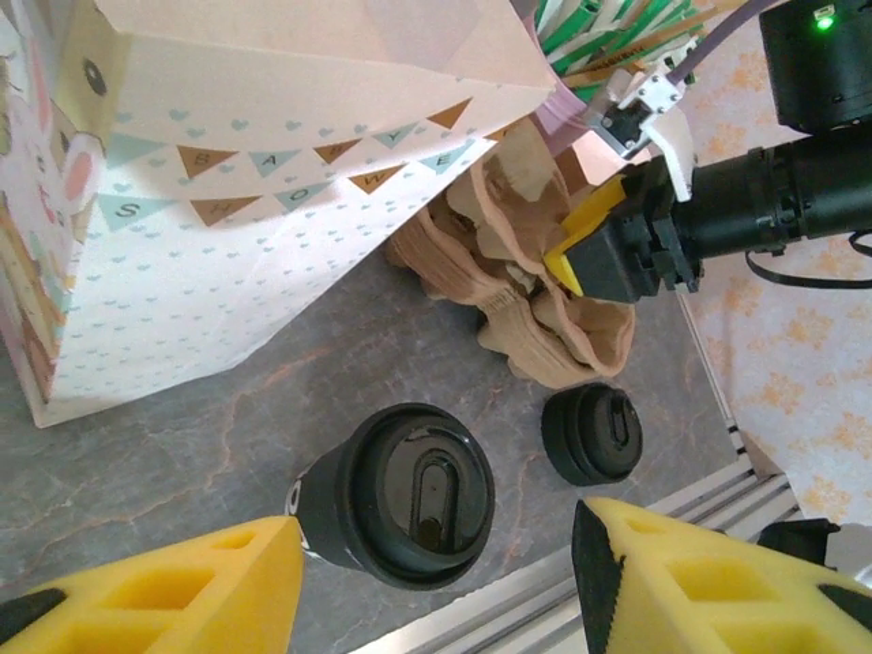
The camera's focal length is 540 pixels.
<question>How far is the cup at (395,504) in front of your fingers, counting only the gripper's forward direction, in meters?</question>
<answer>0.112</answer>
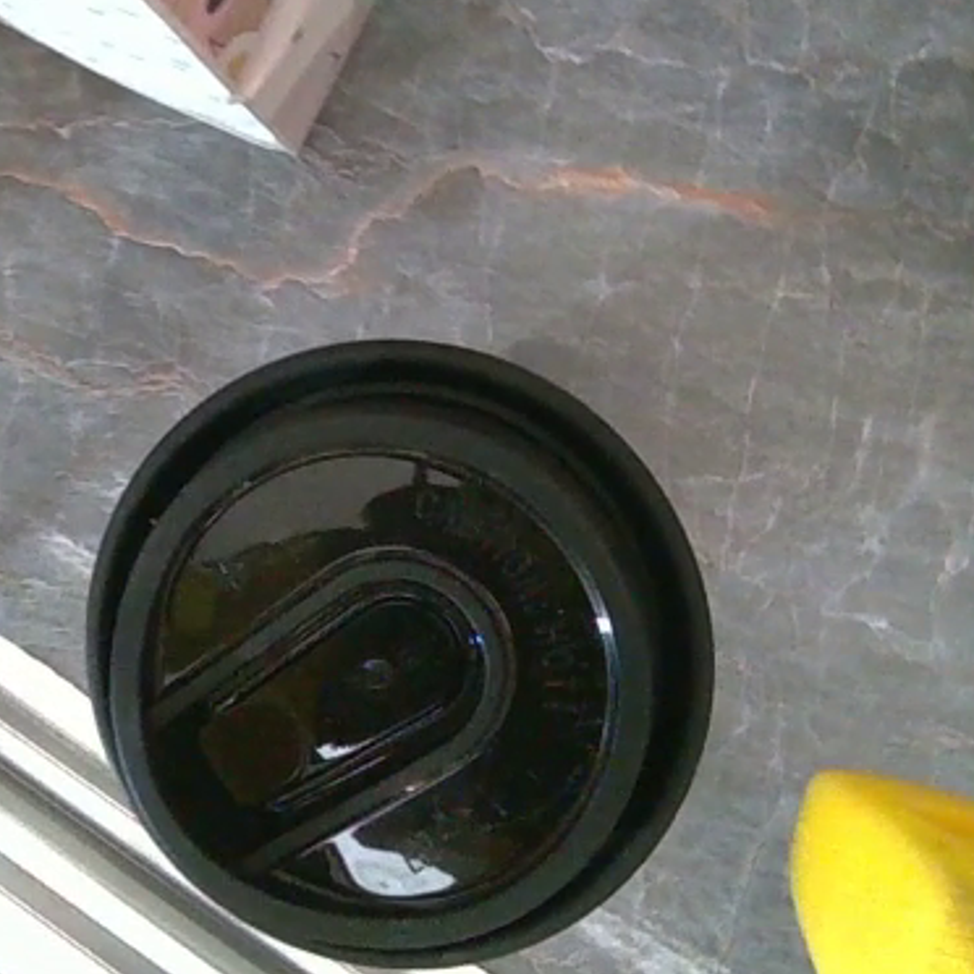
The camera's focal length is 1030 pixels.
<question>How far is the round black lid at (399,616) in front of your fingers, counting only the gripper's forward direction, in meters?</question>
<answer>0.041</answer>
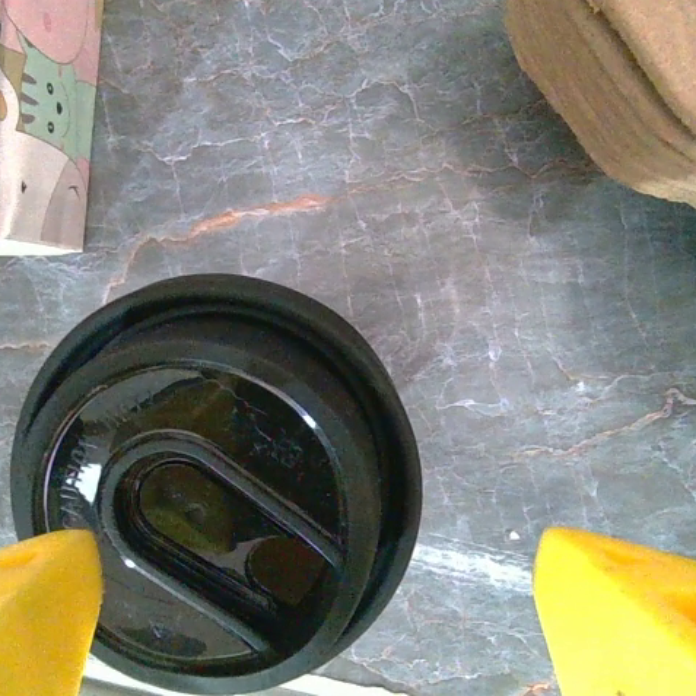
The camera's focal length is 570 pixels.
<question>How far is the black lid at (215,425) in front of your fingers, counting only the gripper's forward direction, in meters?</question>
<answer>0.017</answer>
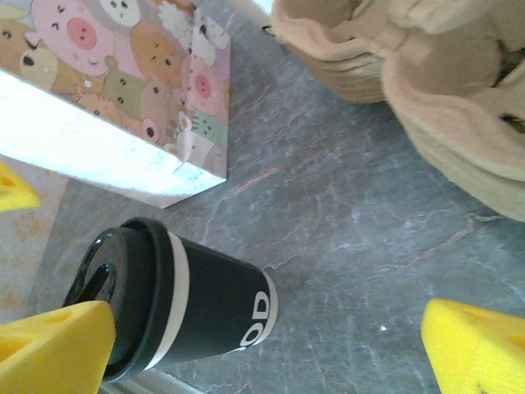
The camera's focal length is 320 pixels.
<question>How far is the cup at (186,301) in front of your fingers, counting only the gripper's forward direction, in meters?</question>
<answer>0.057</answer>
